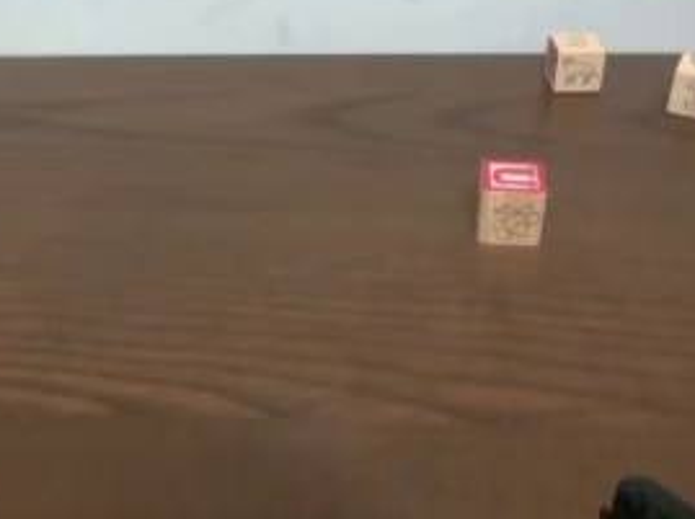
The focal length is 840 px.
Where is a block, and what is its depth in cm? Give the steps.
Location: (510, 179)
Edge pixels: (512, 161), (512, 244)
Span in pixels = 244 − 161 = 83 px
True span ≈ 4.0 cm
Distance = focal length × true span / span in pixels = 840 × 4.0 / 83 = 40.5 cm
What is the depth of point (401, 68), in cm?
57.8
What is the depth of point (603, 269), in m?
0.387
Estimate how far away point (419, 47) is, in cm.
59.6
